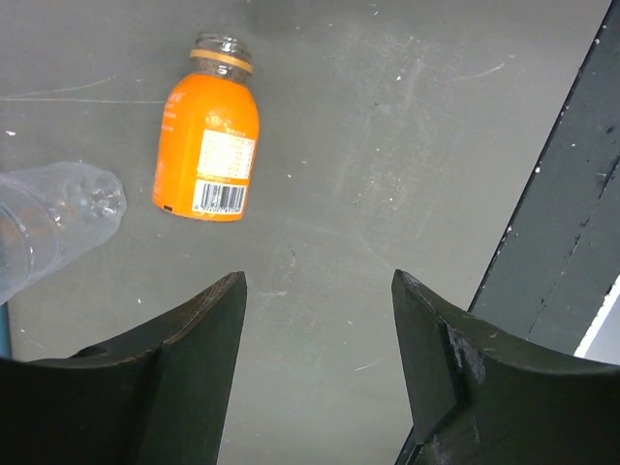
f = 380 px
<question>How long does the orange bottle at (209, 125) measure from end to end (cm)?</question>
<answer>11.6 centimeters</answer>
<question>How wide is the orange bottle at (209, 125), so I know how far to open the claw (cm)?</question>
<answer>5.9 centimeters</answer>
